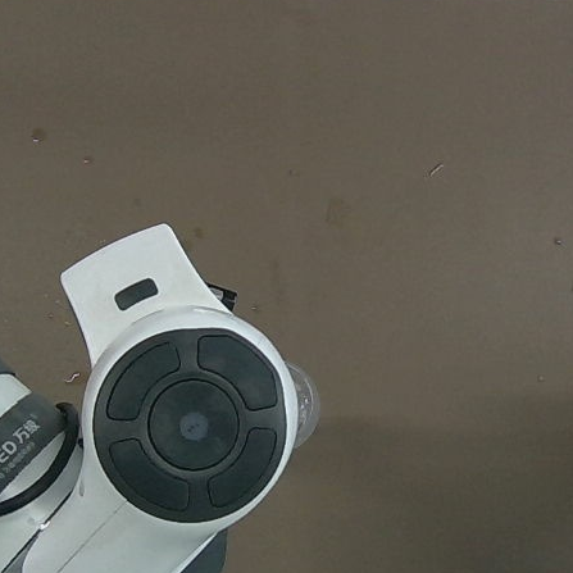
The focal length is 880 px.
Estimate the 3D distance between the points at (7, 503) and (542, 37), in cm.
77.2
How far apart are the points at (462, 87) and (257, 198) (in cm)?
23.6
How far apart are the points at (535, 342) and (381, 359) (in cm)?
15.1
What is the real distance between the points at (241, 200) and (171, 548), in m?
0.60
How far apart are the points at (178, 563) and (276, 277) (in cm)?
56.1
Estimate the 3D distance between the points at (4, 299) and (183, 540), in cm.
61.8
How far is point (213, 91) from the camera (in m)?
0.89
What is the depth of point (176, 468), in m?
0.30
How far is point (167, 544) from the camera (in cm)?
31.5
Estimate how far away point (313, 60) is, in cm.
88.8
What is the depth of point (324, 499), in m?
0.84
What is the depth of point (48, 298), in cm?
87.2
